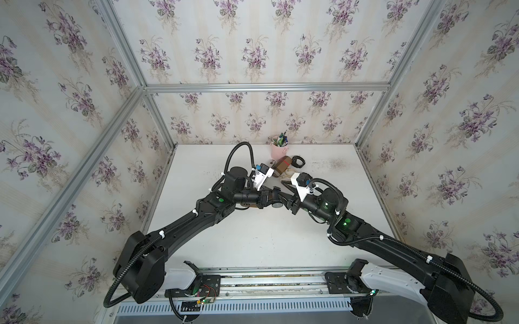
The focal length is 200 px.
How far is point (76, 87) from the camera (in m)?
0.618
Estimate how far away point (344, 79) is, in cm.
96.7
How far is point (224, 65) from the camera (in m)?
0.908
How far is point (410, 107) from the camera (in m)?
0.879
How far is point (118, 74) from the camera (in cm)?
79.9
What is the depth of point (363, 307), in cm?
70.8
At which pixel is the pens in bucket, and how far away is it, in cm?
(282, 140), 107.2 cm
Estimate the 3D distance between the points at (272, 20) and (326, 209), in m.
0.749
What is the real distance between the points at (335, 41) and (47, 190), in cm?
112.1
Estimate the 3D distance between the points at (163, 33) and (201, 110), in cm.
37.2
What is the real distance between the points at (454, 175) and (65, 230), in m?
1.265
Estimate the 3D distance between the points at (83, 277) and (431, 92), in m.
1.407
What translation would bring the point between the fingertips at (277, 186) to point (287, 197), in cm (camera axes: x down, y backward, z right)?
2.7, 6.4, 2.6
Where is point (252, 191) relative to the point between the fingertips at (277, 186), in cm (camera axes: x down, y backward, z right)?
1.4, 3.3, -8.5
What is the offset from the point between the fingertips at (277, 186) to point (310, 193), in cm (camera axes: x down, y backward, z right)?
1.0, 8.9, 9.5
